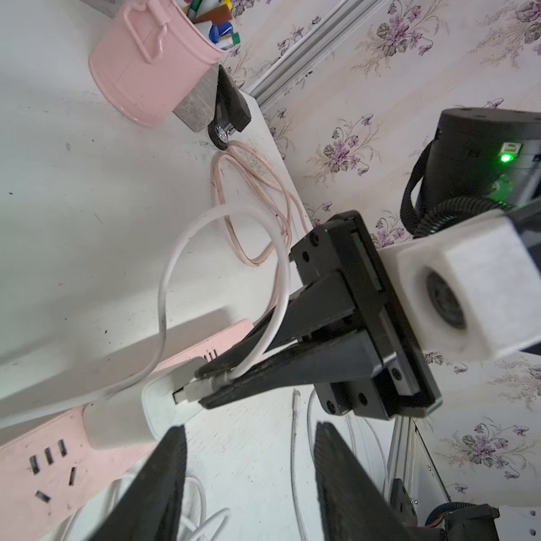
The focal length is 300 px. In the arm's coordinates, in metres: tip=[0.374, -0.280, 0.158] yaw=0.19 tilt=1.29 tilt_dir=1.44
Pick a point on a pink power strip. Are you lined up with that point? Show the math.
Pink power strip: at (29, 483)
Where the gripper would land if lowered vertically: (83, 474)
Gap right in the image: about -0.023 m
Gap up in the image: about -0.006 m
Image right, in the arm's axes = (cos(yaw), sin(yaw)) = (cos(0.19), sin(0.19)) = (0.982, 0.189)
Image up, in the arm's axes = (-sin(yaw), cos(yaw)) = (-0.189, 0.982)
Move = gap right * image right + gap up * image up = -0.023 * (0.982, 0.189) + (-0.006) * (-0.189, 0.982) = (-0.021, -0.010) m
Target = tip + move = (0.374, -0.280) + (-0.021, -0.010) = (0.353, -0.290) m
Distance to move = sqrt((-0.021)^2 + (-0.010)^2) = 0.023 m
Lined up (within 0.02 m)? 0.023 >= 0.02, so no
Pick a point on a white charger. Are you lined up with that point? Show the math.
White charger: at (128, 419)
Where the gripper would land if lowered vertically: (83, 474)
Gap right in the image: about -0.004 m
Gap up in the image: about 0.017 m
Image right, in the arm's axes = (cos(yaw), sin(yaw)) = (cos(0.19), sin(0.19)) = (0.982, 0.189)
Image up, in the arm's axes = (-sin(yaw), cos(yaw)) = (-0.189, 0.982)
Move = gap right * image right + gap up * image up = -0.004 * (0.982, 0.189) + 0.017 * (-0.189, 0.982) = (-0.007, 0.016) m
Target = tip + move = (0.374, -0.280) + (-0.007, 0.016) = (0.367, -0.264) m
Distance to move = sqrt((-0.007)^2 + 0.016^2) = 0.017 m
Lined up (within 0.02 m)? 0.017 < 0.02, so yes
